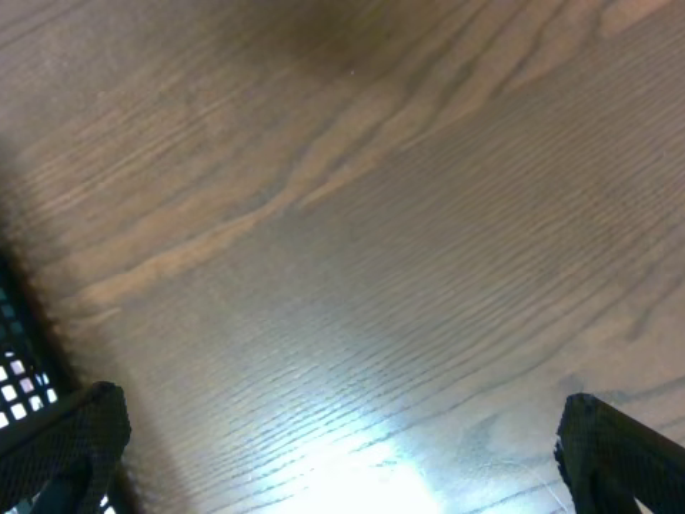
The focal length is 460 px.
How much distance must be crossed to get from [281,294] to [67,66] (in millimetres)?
213

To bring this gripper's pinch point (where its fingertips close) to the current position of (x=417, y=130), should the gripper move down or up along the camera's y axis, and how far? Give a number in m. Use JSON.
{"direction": "up", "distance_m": 0.116}

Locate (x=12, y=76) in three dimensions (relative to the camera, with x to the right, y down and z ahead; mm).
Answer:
(-226, -124, 312)

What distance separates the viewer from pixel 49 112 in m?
0.312

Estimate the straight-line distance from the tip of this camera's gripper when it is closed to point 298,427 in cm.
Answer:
23.1

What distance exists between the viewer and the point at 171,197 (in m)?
0.309

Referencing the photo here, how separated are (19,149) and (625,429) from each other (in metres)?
0.373

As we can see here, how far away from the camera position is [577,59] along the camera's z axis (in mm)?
294

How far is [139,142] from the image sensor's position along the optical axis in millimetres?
309

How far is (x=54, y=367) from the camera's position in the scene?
30.9cm

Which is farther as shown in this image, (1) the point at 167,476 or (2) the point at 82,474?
(1) the point at 167,476

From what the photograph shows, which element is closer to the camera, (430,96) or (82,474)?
(82,474)

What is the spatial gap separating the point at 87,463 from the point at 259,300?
8.89 inches

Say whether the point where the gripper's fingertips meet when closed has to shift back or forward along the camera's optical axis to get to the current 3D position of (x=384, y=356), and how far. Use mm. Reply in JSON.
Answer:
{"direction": "forward", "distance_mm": 211}

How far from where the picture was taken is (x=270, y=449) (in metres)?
0.312

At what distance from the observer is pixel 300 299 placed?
0.307 meters

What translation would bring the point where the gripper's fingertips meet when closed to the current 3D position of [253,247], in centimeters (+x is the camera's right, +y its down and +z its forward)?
(-5.8, -4.1, 21.3)

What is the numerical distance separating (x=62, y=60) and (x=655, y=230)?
408mm

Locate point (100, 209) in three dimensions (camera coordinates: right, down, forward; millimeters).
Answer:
(-164, -32, 312)

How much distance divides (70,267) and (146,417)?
0.115 metres

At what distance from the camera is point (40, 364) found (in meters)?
0.297

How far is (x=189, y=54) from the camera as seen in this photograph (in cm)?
30.6

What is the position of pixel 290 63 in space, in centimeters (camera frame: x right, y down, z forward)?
(-3.4, -12.7, 30.3)

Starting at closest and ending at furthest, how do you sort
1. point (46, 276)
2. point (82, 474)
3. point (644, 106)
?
1. point (82, 474)
2. point (644, 106)
3. point (46, 276)

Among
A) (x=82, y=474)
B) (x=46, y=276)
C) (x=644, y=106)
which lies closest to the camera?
(x=82, y=474)

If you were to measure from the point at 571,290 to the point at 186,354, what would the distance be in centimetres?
25.8

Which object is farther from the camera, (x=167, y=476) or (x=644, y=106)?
(x=167, y=476)
